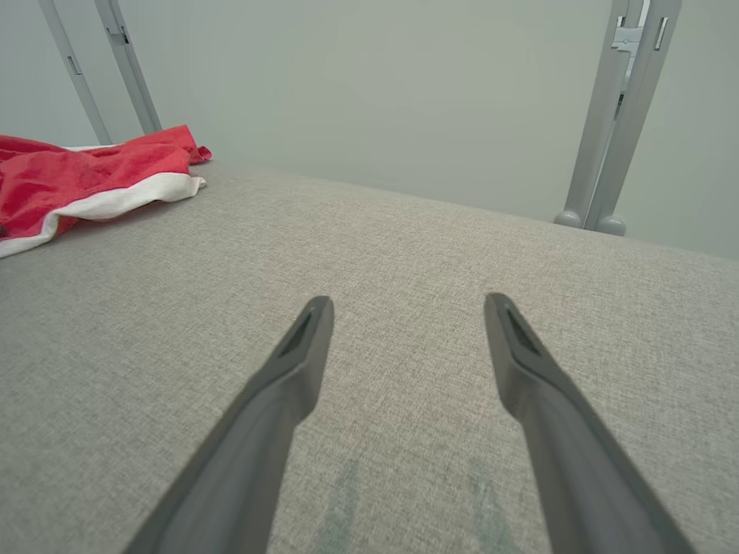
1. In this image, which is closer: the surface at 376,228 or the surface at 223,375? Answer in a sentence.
The nearer one is the surface at 223,375.
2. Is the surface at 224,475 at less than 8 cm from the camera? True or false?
true
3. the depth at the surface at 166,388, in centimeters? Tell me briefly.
18.5 cm from the camera.
